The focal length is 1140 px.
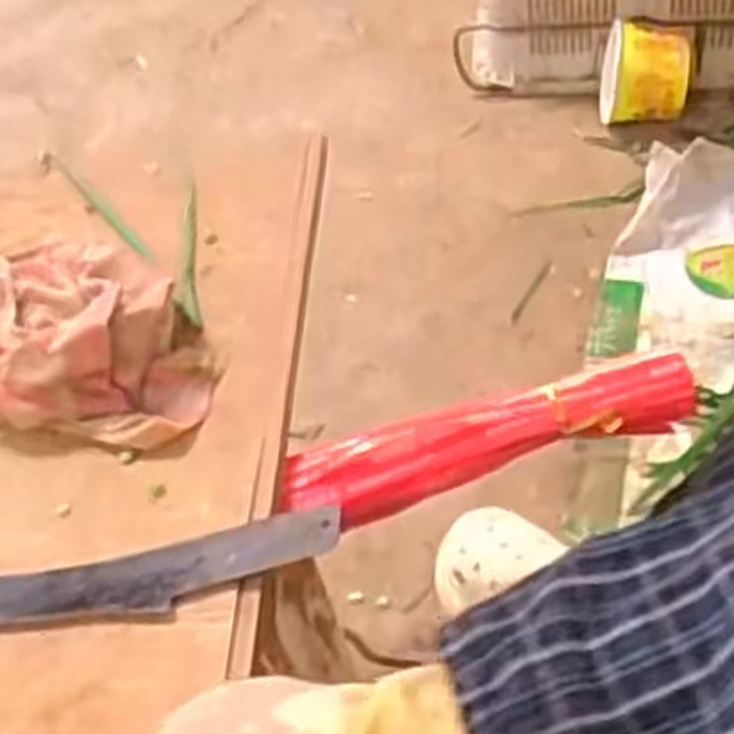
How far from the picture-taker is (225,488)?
59.3 cm

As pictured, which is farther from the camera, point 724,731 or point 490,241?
point 490,241

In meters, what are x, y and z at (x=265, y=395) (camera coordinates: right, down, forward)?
(-0.055, 0.015, 0.633)

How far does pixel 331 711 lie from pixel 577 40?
130.1cm

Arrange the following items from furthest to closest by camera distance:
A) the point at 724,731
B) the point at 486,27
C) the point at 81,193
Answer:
1. the point at 486,27
2. the point at 81,193
3. the point at 724,731

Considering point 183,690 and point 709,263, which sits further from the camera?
point 709,263

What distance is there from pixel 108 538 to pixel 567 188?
0.939 m

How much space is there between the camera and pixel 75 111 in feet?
5.423

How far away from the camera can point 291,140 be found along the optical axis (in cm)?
152.5

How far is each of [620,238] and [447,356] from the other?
26.4 centimetres

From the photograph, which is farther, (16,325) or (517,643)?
(16,325)

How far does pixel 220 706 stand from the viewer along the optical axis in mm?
380

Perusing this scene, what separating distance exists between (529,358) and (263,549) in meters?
0.653

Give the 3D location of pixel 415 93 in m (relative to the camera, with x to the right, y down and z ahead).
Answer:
(0.066, -0.377, 1.542)

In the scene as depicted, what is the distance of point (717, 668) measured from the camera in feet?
1.118

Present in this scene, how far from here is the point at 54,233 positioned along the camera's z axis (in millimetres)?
764

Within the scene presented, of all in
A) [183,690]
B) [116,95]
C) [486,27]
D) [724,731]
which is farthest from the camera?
[116,95]

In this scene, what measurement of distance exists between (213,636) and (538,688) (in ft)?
0.740

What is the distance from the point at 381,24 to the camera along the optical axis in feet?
5.438

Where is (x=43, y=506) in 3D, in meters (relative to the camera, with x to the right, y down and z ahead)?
(-0.166, 0.070, 0.604)

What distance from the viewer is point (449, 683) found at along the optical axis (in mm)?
356

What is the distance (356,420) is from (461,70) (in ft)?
2.111

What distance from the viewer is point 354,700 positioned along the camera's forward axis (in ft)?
1.251
